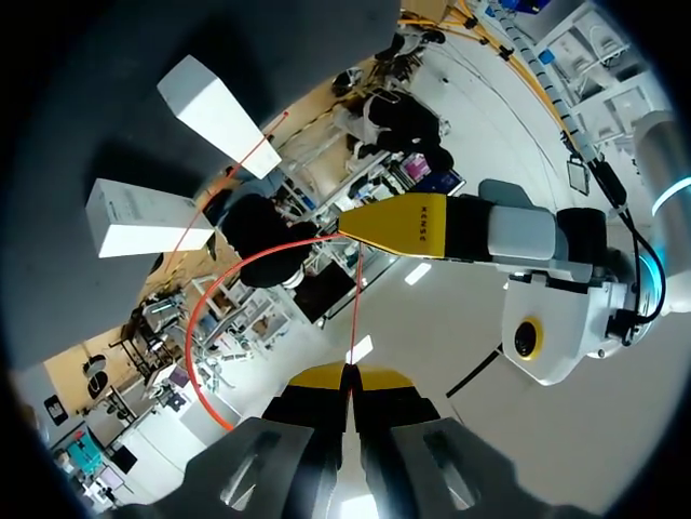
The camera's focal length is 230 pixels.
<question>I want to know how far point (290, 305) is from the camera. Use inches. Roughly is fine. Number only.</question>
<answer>191</answer>
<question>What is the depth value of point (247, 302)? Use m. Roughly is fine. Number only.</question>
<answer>4.25</answer>
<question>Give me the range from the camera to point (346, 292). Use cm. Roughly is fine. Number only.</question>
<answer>225</answer>
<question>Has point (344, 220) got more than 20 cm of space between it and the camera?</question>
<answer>no</answer>
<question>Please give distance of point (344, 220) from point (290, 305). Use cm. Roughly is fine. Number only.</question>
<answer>502</answer>
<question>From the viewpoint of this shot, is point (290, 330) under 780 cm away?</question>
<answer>yes</answer>
